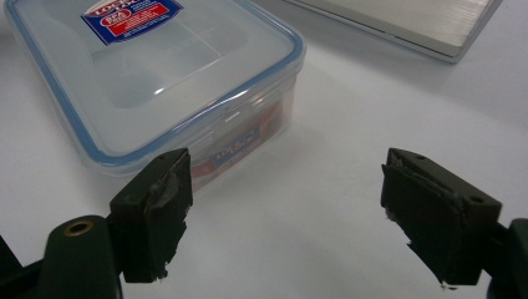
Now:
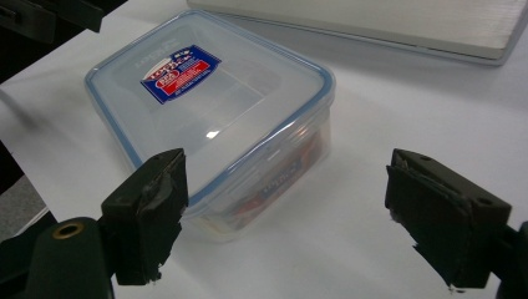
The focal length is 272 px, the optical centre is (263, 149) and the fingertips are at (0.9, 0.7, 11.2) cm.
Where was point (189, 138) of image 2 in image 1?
[134, 89]
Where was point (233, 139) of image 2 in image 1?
[187, 95]
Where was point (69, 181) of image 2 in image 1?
out of view
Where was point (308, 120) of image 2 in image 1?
[273, 84]
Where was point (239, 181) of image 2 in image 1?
[189, 142]
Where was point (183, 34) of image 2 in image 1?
out of view
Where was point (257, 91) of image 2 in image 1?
[214, 49]
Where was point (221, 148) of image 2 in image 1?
[171, 103]
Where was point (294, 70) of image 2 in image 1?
[263, 28]
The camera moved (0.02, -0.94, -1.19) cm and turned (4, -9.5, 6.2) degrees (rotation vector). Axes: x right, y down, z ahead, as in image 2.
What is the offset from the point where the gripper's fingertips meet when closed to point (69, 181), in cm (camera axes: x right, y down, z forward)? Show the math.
In image 1: out of view, so can't triangulate
Depth by eye ≈ 26.0 cm
Right of the camera ≈ -18.8 cm
Down from the camera ≈ 3.1 cm
Offset = (right, down, depth) - fingertips = (-18.8, 3.1, 26.0) - (0.9, 0.7, 11.2) = (-19.7, 2.4, 14.8) cm
Between the fingers? no
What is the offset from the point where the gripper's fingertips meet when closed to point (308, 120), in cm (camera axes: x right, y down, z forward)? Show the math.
In image 1: (273, 84)
Lens distortion: small
Corrected for the turn = (273, 84) rotated by (-4, 9.5, -6.2) degrees = (312, 100)
Shift in y = 100 - 120 = -20 px
Pixels from centre = 100 - 149 = -49 px
Depth = (focal length · move down - pixels from centre · move ahead) / shift = (272 · (-0.94) - (-49) · (-1.19)) / (-20) = (-255.68 - 58.31) / (-20) = -313.99 / (-20) = 15.7 cm
Right of the camera = (x - centre x) · depth / focal length = (308 - 263) · 15.7 / 272 = 2.6 cm
Down from the camera = (y - centre y) · depth / focal length = (120 - 149) · 15.7 / 272 = -1.7 cm
Offset = (right, down, depth) - fingertips = (2.6, -1.7, 15.7) - (0.9, 0.7, 11.2) = (1.7, -2.4, 4.5) cm
Between the fingers? no
